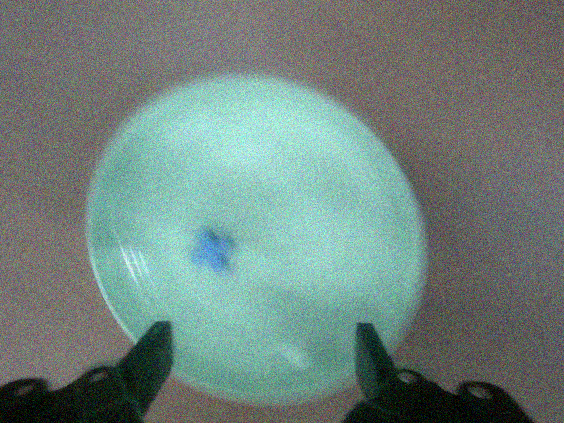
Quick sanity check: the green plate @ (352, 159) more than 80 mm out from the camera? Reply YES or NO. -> YES
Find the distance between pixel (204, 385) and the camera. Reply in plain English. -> It's roughly 227 mm from the lens.
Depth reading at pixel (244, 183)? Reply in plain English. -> I'd say 210 mm.
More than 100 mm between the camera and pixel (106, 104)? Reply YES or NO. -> YES
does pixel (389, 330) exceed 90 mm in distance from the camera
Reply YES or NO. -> YES
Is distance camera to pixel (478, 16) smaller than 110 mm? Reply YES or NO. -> NO
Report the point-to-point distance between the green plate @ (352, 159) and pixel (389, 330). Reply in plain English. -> Approximately 103 mm.
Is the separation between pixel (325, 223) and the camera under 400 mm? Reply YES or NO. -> YES
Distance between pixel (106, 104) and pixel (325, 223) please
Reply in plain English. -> Somewhere around 157 mm.
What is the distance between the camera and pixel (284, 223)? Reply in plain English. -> 213 mm from the camera.
